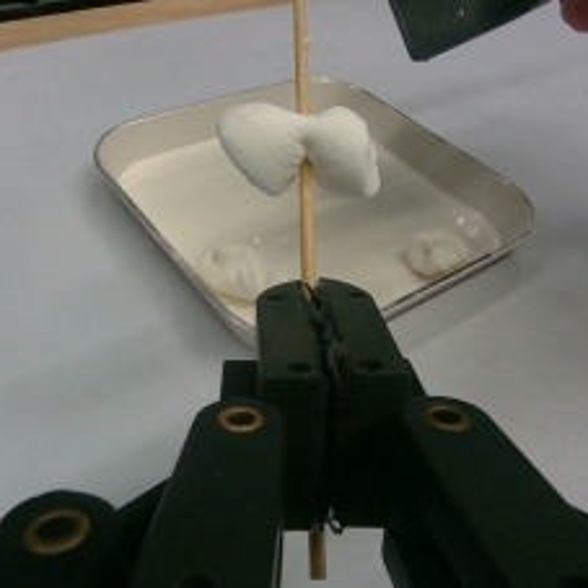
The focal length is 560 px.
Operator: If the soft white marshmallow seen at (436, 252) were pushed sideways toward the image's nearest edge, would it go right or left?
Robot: right
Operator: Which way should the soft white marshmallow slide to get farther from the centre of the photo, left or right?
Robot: right
